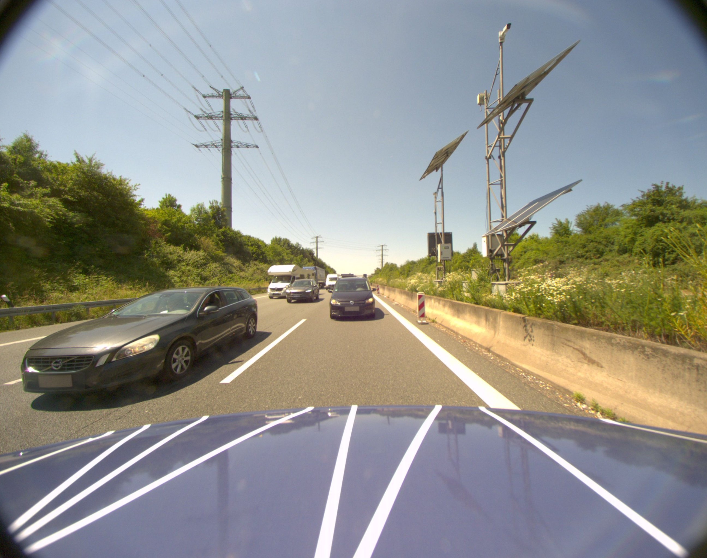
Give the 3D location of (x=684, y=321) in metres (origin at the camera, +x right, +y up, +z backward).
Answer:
(3.64, -0.44, -2.74)

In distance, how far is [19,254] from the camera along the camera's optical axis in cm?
1379

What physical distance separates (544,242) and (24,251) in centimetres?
6072

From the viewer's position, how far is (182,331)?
4195mm

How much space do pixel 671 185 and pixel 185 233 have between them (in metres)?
52.6

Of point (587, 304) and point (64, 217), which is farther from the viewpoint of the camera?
point (64, 217)

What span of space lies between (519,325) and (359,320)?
625cm

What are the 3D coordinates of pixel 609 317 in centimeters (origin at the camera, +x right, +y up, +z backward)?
(372, -51, -362)

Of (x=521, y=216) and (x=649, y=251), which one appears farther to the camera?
(x=649, y=251)

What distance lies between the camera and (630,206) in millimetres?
25134

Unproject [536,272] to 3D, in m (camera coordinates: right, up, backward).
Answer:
(25.83, 1.39, -35.34)

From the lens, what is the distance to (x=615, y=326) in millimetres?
3462

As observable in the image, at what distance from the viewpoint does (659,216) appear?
2293 cm

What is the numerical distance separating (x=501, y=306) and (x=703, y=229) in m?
29.6

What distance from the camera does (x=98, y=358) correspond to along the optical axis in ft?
10.4

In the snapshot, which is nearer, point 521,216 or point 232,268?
point 521,216

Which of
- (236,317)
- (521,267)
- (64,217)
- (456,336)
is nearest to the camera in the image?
(236,317)

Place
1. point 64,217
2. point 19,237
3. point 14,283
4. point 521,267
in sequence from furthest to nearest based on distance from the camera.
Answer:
point 521,267 → point 64,217 → point 19,237 → point 14,283

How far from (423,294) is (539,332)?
6554mm

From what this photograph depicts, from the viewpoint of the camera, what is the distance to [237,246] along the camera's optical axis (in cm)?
4693

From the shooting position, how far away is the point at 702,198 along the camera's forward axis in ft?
71.2

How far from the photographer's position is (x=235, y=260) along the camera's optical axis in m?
42.4

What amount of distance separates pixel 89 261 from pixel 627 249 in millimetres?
47468
